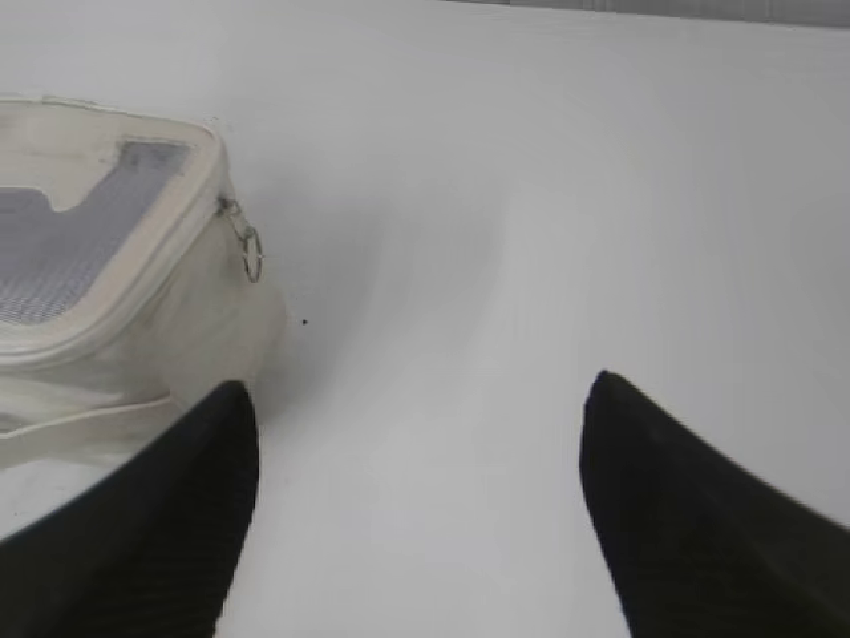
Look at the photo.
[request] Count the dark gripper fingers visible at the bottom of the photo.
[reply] Two fingers
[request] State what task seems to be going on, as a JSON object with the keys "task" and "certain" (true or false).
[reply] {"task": "possibly reaching toward or handling a pale fabric pouch on a white surface", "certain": false}
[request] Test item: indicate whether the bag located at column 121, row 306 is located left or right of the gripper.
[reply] left
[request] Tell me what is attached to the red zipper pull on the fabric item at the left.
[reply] The pull on the fabric item isn't red; it is a metallic ring-shaped pull.
